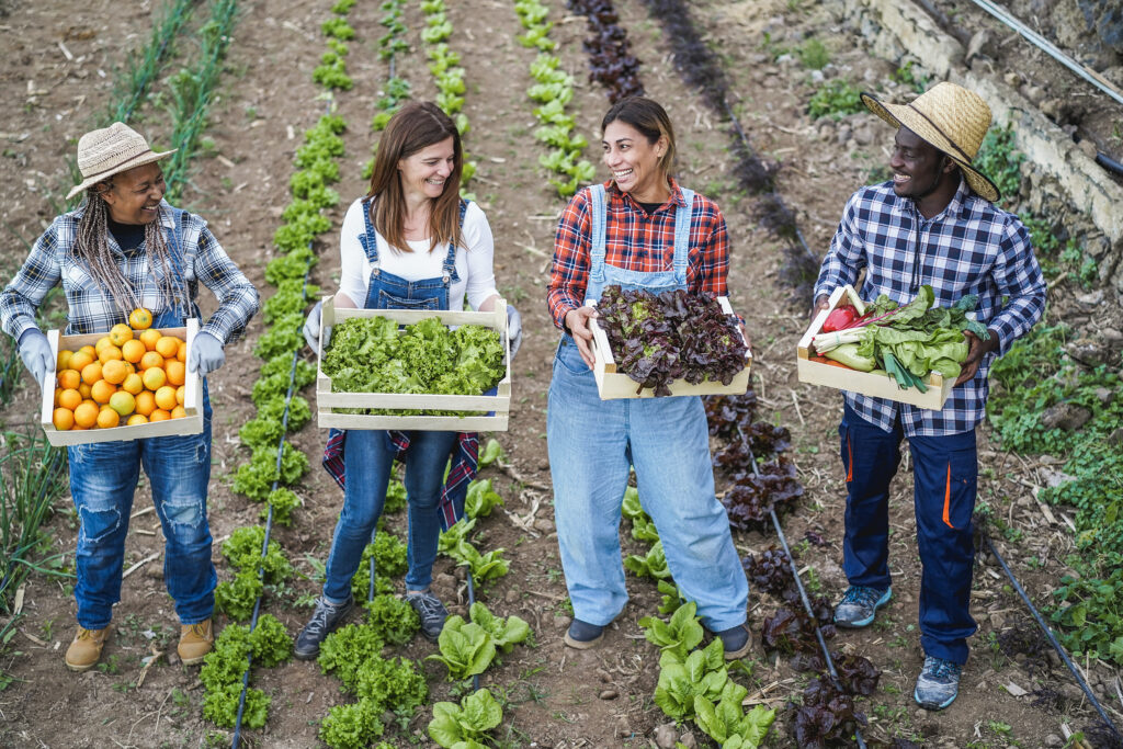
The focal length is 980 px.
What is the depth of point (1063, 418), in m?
5.449
